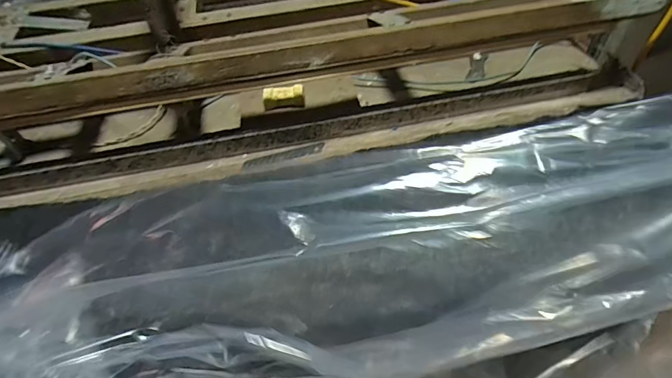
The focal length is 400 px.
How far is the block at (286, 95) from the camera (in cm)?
48.3
